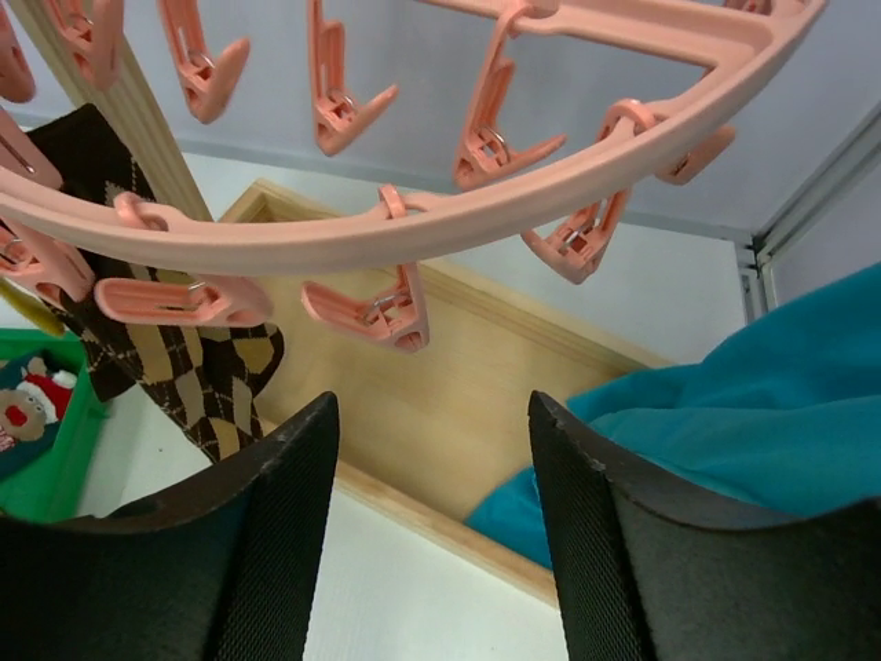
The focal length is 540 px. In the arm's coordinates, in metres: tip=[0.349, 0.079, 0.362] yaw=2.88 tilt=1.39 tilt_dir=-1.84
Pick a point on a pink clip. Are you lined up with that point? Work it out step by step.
Pink clip: pixel (379, 310)
Where the gripper would land if lowered vertically: (409, 564)
Error right in the image ~ -0.016 m
Error up in the image ~ 0.032 m
Image right, in the arm's axes = (cos(yaw), sin(yaw)) = (cos(2.88), sin(2.88)) = (-0.966, 0.259)
Image up, in the arm's axes = (-sin(yaw), cos(yaw)) = (-0.259, -0.966)
Move = error right * image right + error up * image up = -0.016 * (-0.966, 0.259) + 0.032 * (-0.259, -0.966) = (0.007, -0.035) m
Target = tip + move = (0.349, 0.079) + (0.007, -0.035) = (0.356, 0.044) m
Length of the move = sqrt(0.007**2 + (-0.035)**2) = 0.036 m
Lined up (within 0.02 m)? 0.036 >= 0.02, so no
